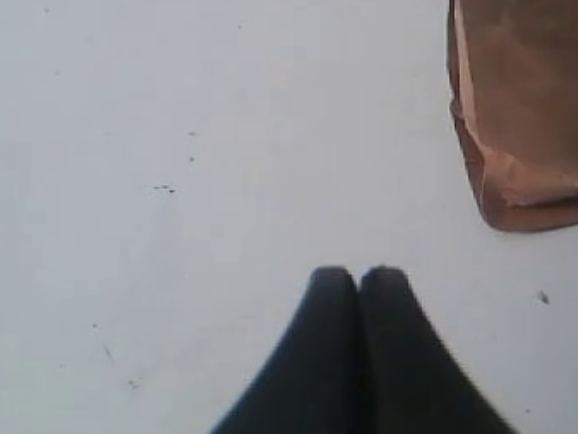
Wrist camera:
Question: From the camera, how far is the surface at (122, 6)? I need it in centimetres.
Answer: 40.0

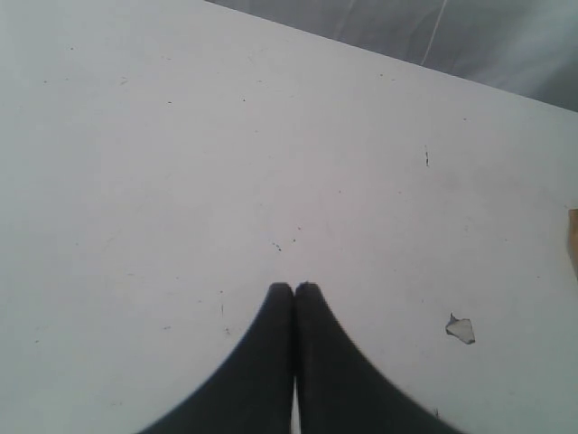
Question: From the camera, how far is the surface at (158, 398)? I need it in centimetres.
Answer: 22.3

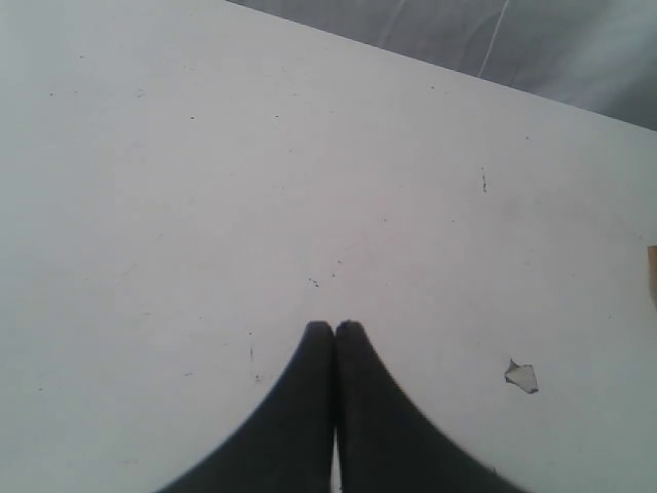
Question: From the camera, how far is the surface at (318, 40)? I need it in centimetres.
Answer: 64.1

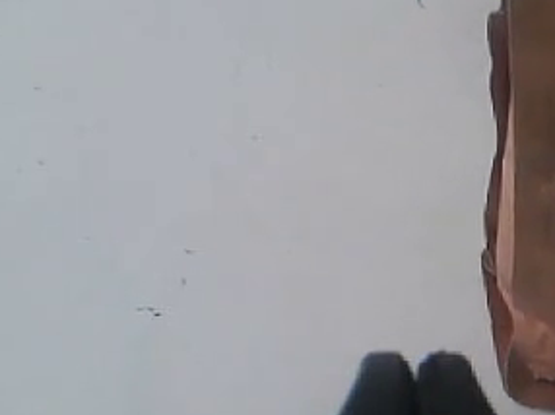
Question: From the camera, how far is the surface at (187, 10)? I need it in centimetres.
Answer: 46.6

